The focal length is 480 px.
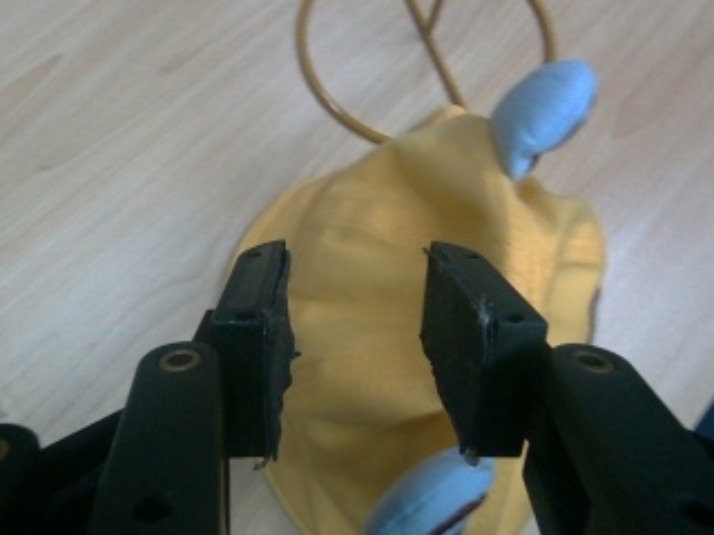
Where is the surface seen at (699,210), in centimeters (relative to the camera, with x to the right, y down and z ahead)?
(19.7, -3.3, 29.8)

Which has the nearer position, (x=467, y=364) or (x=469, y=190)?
(x=467, y=364)

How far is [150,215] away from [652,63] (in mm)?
320

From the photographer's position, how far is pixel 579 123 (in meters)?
0.142

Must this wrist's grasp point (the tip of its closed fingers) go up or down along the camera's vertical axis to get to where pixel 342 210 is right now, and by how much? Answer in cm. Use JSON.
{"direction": "up", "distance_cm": 3.0}

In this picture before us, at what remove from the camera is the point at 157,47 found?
283mm

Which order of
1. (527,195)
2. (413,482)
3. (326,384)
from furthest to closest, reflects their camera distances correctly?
(326,384)
(527,195)
(413,482)

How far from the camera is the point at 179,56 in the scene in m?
0.283

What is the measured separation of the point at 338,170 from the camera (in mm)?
278

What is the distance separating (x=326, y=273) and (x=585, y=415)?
0.461ft

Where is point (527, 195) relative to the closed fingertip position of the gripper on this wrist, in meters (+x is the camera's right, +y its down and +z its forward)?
(0.051, -0.028, 0.036)

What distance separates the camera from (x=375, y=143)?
0.286 meters

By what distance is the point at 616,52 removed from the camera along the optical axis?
0.317m

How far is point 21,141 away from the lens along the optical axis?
0.847ft

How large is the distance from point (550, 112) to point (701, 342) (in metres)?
0.209

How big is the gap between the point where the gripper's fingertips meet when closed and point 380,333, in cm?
6.7

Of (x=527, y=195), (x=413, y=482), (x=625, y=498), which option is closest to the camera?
(x=625, y=498)

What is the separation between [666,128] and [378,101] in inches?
6.89

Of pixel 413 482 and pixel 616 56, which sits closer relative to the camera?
pixel 413 482

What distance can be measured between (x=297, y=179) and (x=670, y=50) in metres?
0.251

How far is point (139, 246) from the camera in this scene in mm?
253

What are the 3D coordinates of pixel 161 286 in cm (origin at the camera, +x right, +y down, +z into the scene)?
(-10.4, 1.0, 24.9)

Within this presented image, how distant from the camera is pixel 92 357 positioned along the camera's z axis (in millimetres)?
236

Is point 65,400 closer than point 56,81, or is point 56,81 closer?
point 65,400

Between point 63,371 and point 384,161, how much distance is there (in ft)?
0.625

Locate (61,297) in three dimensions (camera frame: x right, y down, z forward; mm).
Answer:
(-156, 16, 241)

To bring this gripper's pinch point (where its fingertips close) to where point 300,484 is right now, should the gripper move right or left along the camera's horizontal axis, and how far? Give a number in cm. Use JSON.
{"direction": "left", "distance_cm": 2.6}
